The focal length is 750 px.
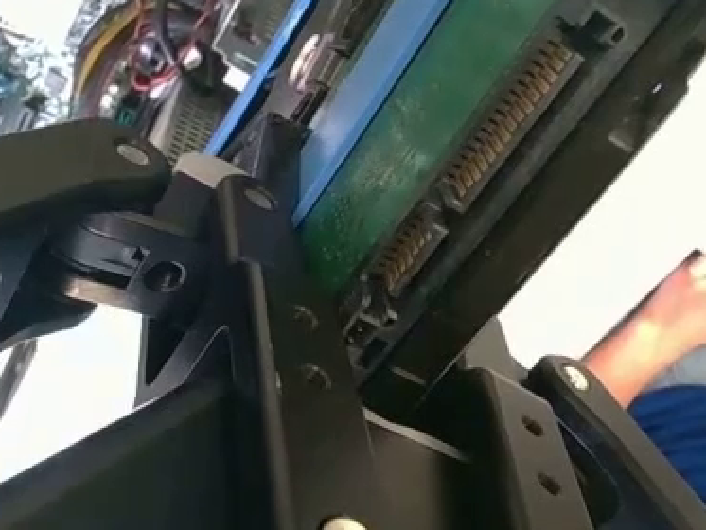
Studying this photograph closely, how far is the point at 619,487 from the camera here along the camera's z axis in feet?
0.359

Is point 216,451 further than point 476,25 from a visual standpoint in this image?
No

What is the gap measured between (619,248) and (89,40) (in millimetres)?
370

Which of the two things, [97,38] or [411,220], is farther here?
[97,38]

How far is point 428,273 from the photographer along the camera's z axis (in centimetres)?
10.6

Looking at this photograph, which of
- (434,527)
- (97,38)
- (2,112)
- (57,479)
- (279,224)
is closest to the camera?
(57,479)

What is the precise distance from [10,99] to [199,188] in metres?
0.353

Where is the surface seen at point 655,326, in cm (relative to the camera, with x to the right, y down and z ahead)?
(27.4, 5.5, 70.4)

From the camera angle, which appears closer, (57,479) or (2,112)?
(57,479)

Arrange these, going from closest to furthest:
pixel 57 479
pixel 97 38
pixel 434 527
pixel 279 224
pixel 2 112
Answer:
pixel 57 479 → pixel 434 527 → pixel 279 224 → pixel 97 38 → pixel 2 112

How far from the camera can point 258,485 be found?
0.232 ft

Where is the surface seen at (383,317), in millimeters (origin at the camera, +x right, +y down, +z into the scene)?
(4, 7, 109)

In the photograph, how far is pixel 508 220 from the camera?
101 mm

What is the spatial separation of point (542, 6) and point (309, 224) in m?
0.053

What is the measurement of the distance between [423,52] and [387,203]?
2.6 centimetres

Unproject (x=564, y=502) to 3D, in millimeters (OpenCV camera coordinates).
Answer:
(25, 28, 91)

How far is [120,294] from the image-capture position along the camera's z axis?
10.7 centimetres

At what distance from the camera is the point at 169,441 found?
7.5 cm

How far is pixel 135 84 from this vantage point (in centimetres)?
35.9

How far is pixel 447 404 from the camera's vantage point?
0.111 m

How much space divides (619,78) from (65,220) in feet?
0.235

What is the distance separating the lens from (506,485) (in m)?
0.090
